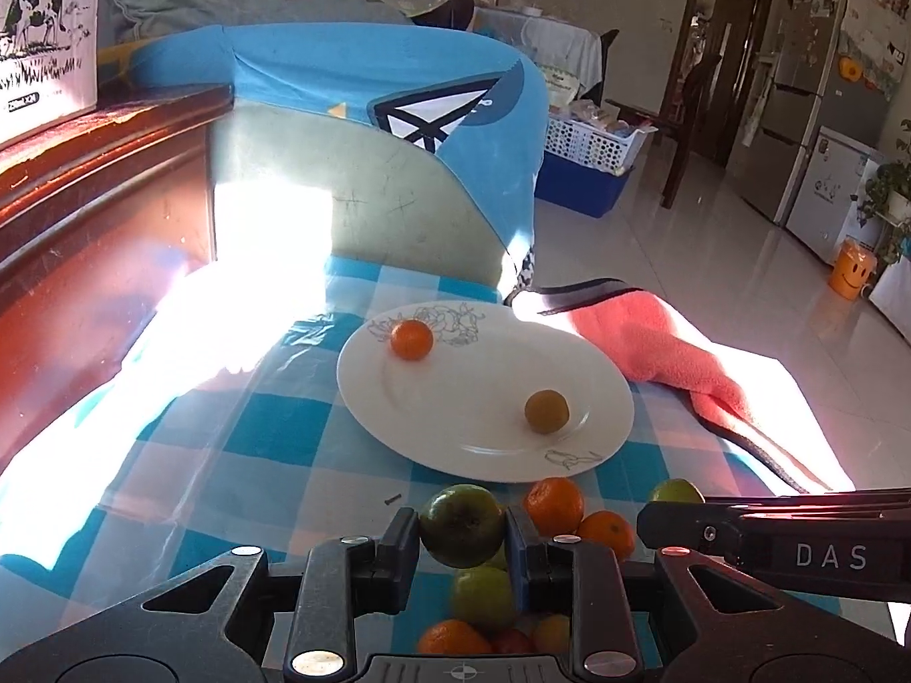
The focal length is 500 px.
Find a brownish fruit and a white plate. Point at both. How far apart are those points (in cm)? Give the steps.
Brownish fruit: at (546, 411), depth ~ 30.6 cm
White plate: at (465, 418), depth ~ 32.1 cm
Offset across the image ~ 5.0 cm
Depth offset = 32.1 - 30.6 = 1.5 cm
Straight-line distance = sqrt(offset across the image**2 + depth offset**2) = sqrt(5.0**2 + 1.5**2) = 5.2 cm
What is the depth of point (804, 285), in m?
1.831
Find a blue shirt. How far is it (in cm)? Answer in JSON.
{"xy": [320, 65], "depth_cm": 35.1}
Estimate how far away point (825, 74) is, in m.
1.871
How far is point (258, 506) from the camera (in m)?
0.244
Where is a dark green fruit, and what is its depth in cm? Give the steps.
Pixel: (461, 524)
Edges: (462, 484), (462, 569)
Size in pixels = 569 - 484 = 85 px
True size ~ 2.5 cm
Depth = focal length * true size / size in pixels = 500 * 2.5 / 85 = 14.7 cm
